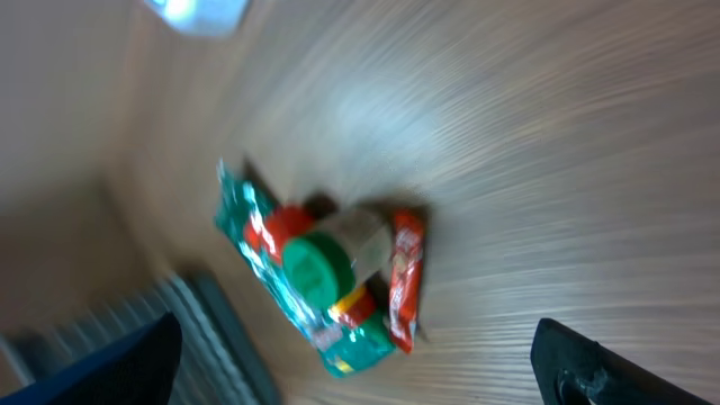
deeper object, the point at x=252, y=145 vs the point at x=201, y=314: point at x=201, y=314
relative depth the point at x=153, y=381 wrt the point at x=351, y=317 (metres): -0.289
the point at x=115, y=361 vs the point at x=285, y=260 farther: point at x=285, y=260
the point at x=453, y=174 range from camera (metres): 0.280
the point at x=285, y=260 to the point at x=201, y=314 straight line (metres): 0.408
